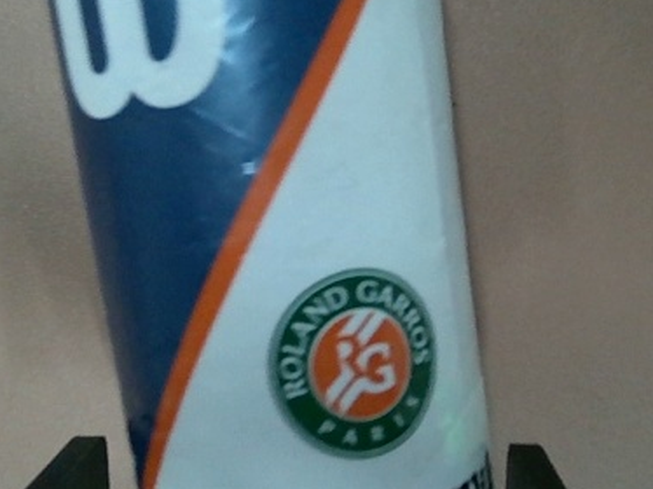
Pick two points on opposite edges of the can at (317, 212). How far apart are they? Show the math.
Actual span ~ 6.3 cm
Edge pixels: (93, 238), (459, 196)
Span in the image = sqrt((459 - 93)**2 + (238 - 196)**2) = 368 px
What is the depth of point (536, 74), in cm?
17.8
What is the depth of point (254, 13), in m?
0.098
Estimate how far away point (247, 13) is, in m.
0.098
